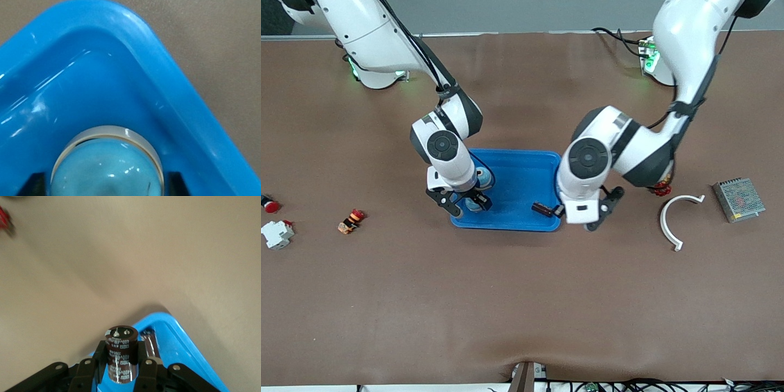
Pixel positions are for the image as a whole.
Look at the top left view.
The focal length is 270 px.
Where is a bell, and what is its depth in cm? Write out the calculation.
Location: (107, 183)
Opposite edges: (50, 187), (164, 187)
Size in pixels = 164 − 50 = 114 px
Physical size ≈ 5.6 cm
Depth = focal length × physical size ÷ size in pixels = 270 × 5.6 ÷ 114 = 13.3 cm
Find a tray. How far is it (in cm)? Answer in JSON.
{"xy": [4, 124], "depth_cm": 15.8}
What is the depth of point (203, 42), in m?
0.152
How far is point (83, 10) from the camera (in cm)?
11.5
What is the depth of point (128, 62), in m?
0.134
